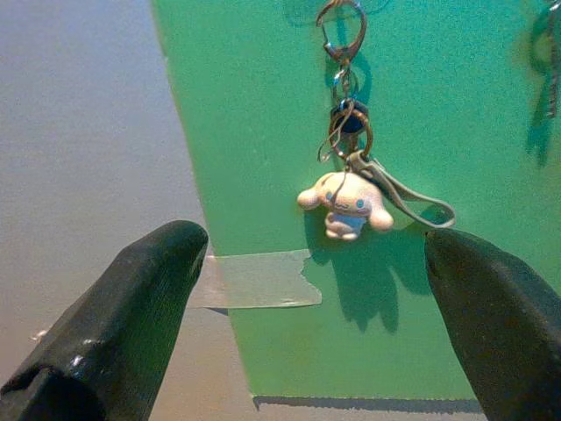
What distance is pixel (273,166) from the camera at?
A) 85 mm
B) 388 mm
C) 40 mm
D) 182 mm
D
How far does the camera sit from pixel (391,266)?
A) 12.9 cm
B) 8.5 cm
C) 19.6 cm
C
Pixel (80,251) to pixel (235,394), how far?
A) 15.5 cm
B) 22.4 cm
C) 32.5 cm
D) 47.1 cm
A
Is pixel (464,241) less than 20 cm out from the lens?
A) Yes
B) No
A
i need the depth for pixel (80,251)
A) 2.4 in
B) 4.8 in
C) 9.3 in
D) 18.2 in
C
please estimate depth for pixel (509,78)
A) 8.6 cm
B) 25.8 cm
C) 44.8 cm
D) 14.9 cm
D
